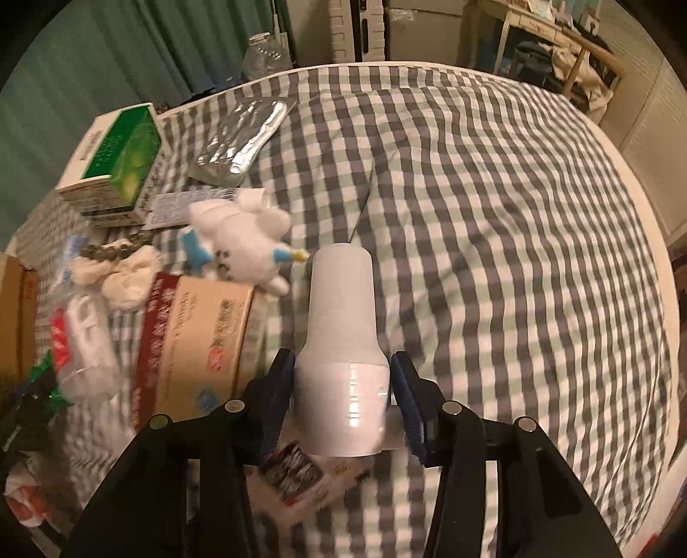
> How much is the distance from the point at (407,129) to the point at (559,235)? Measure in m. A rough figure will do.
Around 0.13 meters.
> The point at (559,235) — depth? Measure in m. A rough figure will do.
Around 0.14 meters.
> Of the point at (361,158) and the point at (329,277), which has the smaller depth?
The point at (329,277).
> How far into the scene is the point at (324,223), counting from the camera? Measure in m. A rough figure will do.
Around 0.16 meters.
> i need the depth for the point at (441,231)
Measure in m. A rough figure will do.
Around 0.15 meters.
